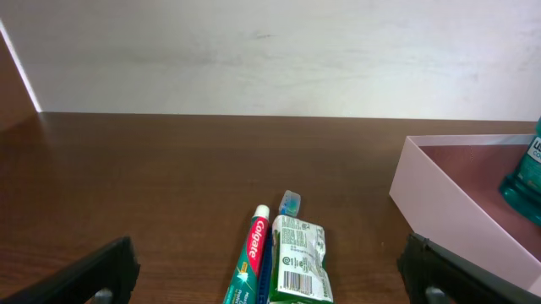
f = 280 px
### Which direction in the camera image, left or right, would you advise sending the gripper so it ends up nearer the blue Listerine bottle at <521, 185>? Return JSON.
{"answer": "right"}

### If this photo were flipped horizontally, would the blue Listerine bottle at <521, 185> appear on the right or left side of the gripper? Return JSON.
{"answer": "left"}

### On which side should I place a label so it sits over the box at <453, 168>, right or left? Return JSON.
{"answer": "right"}

